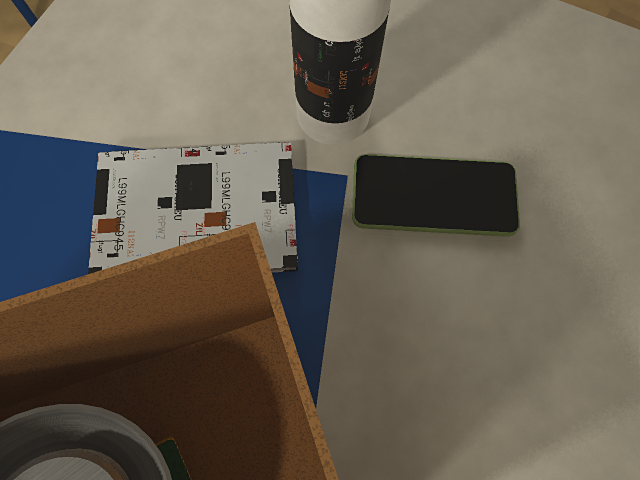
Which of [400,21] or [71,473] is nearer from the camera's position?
[71,473]

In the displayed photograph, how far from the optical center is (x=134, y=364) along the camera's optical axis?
435 millimetres

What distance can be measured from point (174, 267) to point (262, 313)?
17.7 centimetres

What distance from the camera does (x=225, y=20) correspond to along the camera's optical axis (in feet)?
1.836

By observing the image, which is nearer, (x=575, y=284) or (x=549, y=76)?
(x=575, y=284)

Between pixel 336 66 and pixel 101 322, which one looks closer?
pixel 101 322

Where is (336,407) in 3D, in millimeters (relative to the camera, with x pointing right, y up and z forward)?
(14, -143, 429)

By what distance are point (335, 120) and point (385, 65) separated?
0.396ft

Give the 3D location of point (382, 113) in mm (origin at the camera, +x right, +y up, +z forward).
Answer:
(65, 131, 522)

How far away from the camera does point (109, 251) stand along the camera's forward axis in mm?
456

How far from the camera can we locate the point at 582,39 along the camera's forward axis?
0.555 meters

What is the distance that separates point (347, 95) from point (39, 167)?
31.3 centimetres

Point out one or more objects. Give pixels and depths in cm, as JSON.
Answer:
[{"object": "book", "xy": [192, 200], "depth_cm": 47.3}]

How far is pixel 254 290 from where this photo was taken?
1.135 ft

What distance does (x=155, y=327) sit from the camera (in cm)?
34.9

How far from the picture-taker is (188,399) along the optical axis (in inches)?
16.79

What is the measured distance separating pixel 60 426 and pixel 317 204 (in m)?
0.278

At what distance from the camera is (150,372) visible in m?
0.433
